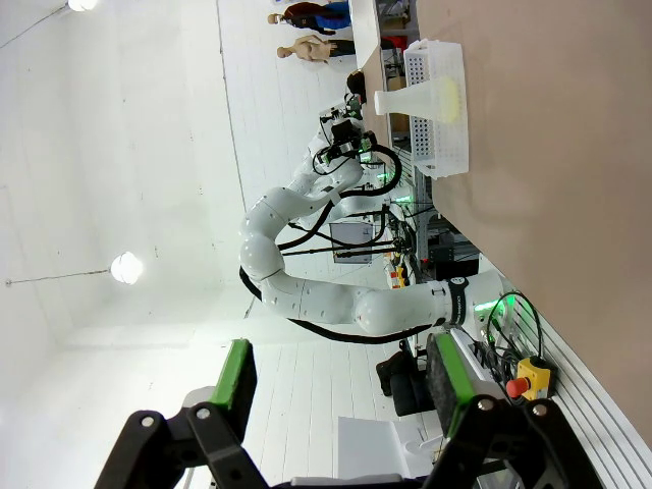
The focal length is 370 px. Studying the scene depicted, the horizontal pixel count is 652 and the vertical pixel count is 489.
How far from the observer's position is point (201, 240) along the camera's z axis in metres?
4.481

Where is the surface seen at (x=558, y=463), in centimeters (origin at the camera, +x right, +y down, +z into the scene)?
(6.0, 5.6, 7.2)

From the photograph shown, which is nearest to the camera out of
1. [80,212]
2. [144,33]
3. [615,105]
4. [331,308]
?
[615,105]

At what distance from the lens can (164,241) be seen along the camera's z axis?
439.0 cm

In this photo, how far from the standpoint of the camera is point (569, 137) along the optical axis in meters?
0.357

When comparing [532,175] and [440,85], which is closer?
[532,175]

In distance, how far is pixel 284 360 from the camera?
3439 millimetres

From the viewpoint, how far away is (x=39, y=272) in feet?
10.647

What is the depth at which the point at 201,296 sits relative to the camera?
448.9 cm

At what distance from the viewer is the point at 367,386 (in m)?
3.106

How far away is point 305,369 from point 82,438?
2175 mm

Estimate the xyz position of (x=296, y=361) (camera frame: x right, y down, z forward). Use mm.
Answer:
(-323, 1068, 3438)

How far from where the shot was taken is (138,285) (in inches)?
177.16

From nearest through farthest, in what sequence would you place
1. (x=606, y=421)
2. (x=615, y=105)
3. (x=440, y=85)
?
(x=615, y=105), (x=606, y=421), (x=440, y=85)

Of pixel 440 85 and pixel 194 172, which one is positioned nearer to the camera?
pixel 440 85

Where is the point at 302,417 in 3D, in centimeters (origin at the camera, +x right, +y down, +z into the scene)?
(-23.2, 136.0, 279.1)

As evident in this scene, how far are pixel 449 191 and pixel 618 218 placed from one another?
0.588 meters

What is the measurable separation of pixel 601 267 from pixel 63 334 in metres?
4.890

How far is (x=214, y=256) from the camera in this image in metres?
4.586

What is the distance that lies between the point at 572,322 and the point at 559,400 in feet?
1.148

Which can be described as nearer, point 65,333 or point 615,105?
point 615,105

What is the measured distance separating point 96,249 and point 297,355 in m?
3.037

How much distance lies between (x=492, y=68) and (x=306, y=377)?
311.4 cm
